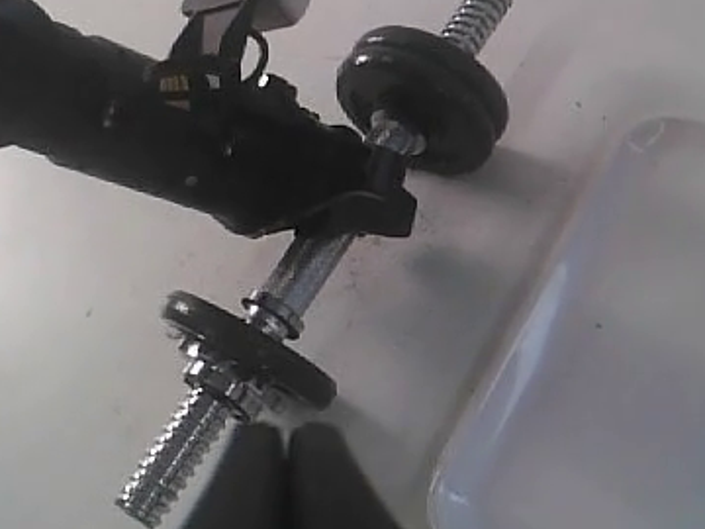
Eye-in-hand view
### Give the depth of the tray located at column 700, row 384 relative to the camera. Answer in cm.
About 43.3 centimetres.

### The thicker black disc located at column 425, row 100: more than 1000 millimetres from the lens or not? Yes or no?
No.

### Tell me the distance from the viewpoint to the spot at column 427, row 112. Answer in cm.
About 47.3 centimetres.

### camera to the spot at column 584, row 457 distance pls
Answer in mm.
About 425 millimetres.

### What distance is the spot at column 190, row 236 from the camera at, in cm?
About 56.4 centimetres.

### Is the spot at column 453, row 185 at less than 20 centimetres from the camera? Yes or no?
No.

